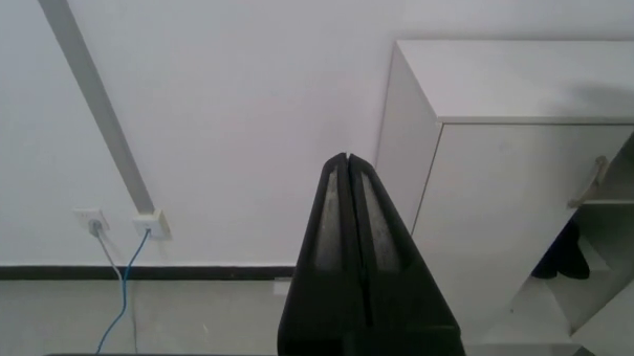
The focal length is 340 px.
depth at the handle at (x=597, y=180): 48cm
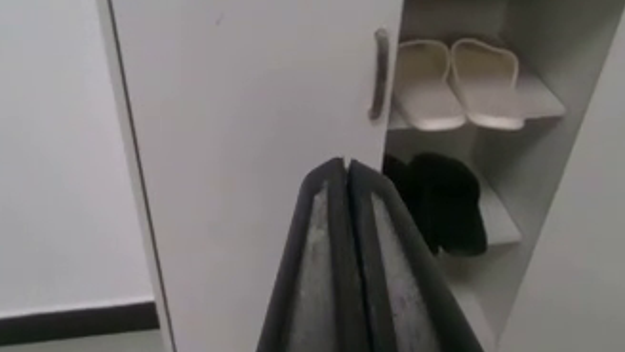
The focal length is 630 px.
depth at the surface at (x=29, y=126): 91cm
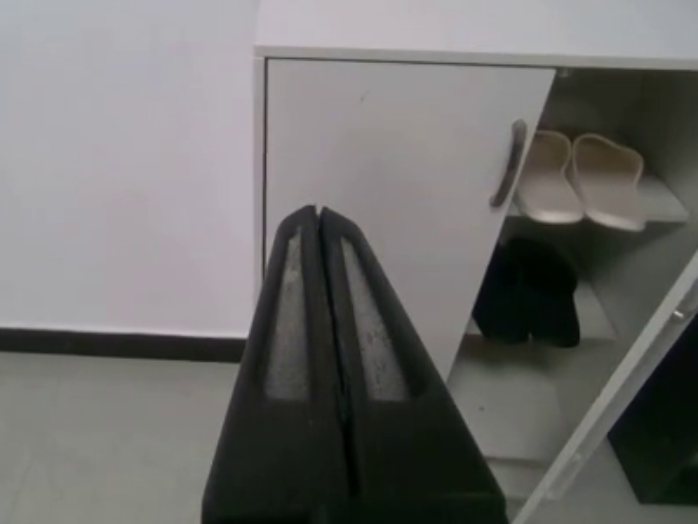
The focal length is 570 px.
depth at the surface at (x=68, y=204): 94cm
